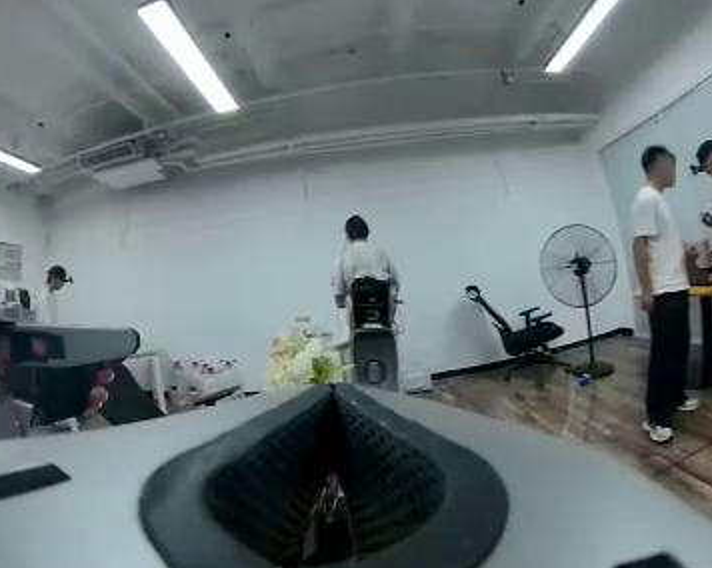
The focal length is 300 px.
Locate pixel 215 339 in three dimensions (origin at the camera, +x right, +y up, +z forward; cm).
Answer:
(-171.4, -71.1, 349.0)

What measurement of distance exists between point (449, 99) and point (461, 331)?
2.957m

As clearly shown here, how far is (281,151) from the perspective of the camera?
3076mm

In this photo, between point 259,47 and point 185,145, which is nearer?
point 259,47

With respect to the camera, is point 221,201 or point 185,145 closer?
point 185,145

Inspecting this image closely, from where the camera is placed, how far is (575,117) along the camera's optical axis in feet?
9.688

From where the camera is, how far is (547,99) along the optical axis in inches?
130.38

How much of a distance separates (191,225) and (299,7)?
114.60 inches

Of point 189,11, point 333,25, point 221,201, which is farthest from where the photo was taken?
point 221,201

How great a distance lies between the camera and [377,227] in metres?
3.537

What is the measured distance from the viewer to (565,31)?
96.32 inches

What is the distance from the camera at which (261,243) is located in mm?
3556

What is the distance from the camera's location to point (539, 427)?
1.979 m

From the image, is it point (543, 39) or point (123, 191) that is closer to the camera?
point (543, 39)

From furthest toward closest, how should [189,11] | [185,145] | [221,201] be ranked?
[221,201] > [185,145] > [189,11]

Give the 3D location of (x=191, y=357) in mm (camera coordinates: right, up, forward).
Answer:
(-2045, -966, 3477)

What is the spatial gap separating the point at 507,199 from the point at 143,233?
16.083ft

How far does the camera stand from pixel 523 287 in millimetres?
3428

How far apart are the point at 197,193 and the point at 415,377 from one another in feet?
11.630

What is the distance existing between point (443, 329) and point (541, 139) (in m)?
2.887

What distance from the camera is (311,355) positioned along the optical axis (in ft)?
2.014

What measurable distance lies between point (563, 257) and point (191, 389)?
426.9 centimetres

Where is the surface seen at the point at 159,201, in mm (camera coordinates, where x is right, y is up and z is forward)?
(-2768, 1106, 3615)
